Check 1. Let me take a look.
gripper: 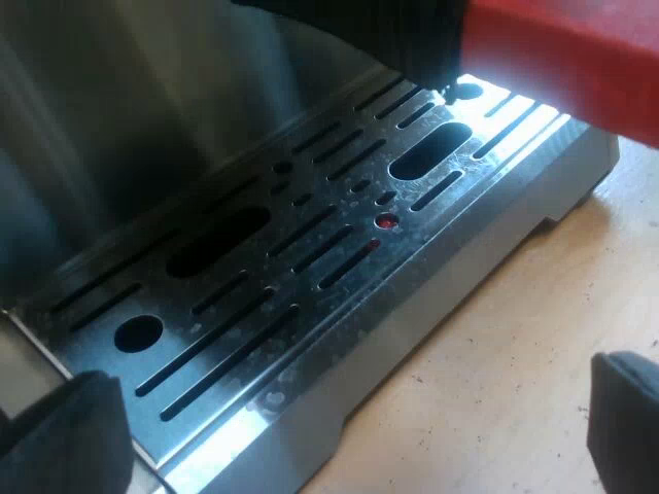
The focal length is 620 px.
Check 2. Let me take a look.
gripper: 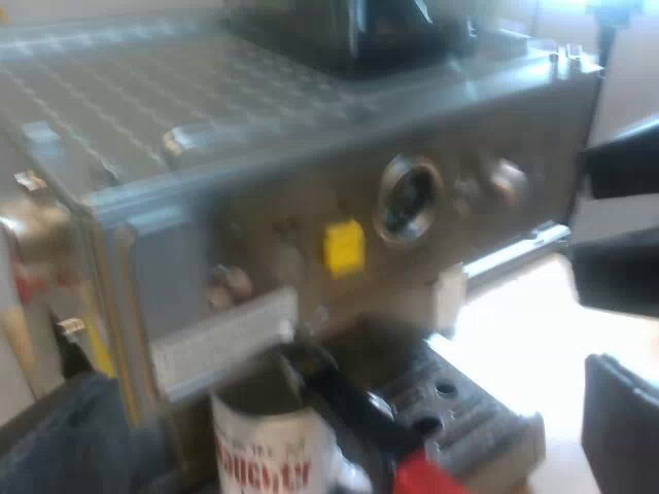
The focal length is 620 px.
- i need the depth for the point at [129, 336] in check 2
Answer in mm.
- 239 mm
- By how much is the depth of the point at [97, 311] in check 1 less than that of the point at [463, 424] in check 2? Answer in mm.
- 228 mm
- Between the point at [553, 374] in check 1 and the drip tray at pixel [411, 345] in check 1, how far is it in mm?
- 68 mm
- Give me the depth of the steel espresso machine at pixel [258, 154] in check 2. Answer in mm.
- 245 mm
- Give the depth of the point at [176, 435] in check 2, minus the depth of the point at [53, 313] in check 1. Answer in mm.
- 168 mm
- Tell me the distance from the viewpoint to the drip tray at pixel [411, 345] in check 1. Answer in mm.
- 275 mm
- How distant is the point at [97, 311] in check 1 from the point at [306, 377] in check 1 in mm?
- 93 mm
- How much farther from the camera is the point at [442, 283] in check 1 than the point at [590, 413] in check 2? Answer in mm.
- 159 mm
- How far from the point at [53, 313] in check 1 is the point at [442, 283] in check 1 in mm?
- 164 mm
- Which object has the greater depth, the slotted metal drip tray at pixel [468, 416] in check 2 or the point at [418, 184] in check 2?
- the slotted metal drip tray at pixel [468, 416] in check 2
